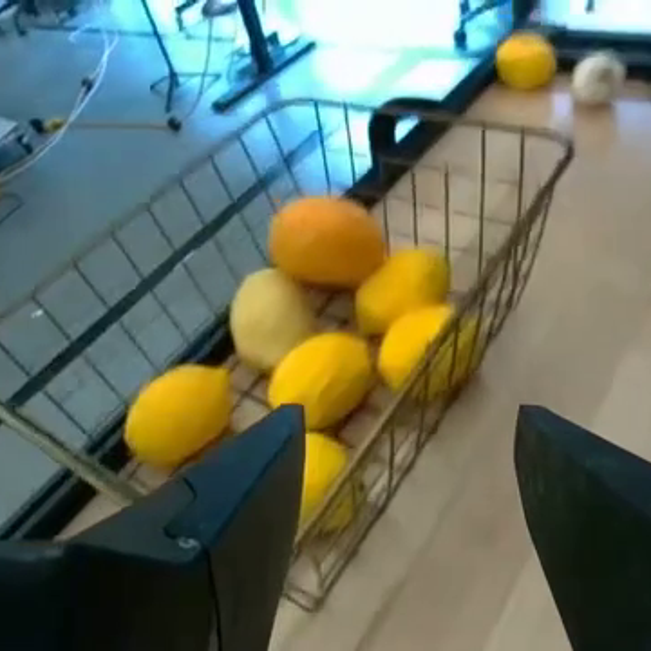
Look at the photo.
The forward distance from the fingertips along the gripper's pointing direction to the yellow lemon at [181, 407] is 21.1 cm.
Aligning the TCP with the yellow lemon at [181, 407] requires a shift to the left.
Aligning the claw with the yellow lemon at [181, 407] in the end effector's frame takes 11.4 cm to the left and 10.5 cm down.
